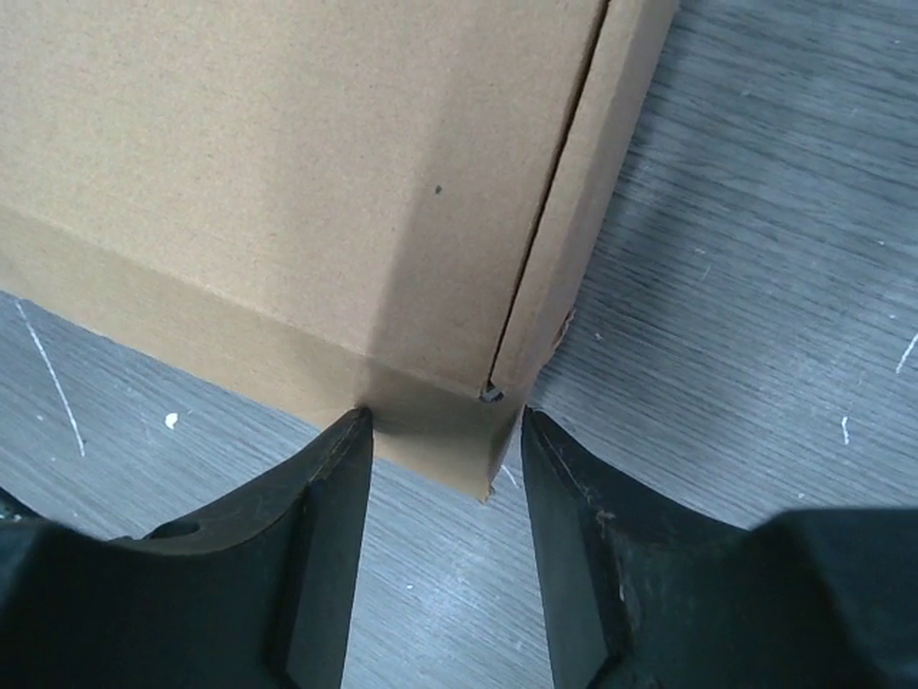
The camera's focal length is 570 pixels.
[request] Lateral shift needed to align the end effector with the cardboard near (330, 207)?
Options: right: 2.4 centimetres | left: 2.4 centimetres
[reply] left: 2.4 centimetres
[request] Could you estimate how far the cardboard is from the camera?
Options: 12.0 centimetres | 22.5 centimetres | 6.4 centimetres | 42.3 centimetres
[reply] 12.0 centimetres
